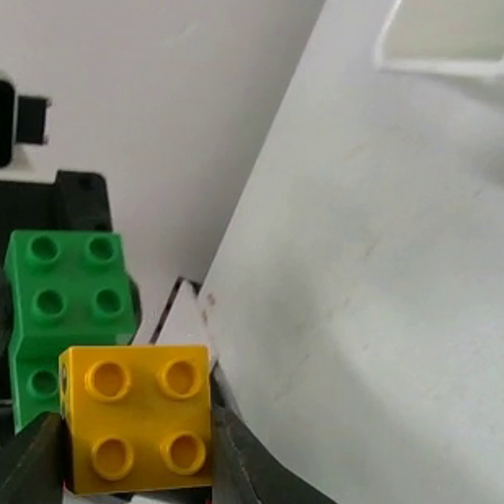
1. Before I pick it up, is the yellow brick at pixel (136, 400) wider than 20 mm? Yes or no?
Yes
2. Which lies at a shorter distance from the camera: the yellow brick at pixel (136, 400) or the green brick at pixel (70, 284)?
The yellow brick
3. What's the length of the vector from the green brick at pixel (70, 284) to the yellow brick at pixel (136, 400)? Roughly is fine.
53 mm
